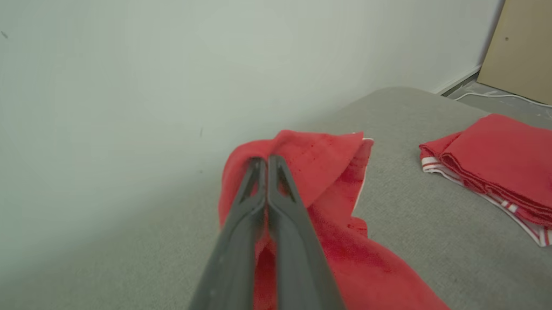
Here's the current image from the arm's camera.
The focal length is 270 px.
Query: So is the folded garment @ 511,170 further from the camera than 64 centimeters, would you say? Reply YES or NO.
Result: NO
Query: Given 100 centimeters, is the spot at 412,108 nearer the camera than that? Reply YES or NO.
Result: YES
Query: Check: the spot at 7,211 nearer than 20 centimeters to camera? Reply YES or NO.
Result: NO
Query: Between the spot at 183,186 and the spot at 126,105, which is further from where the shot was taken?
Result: spot at 183,186
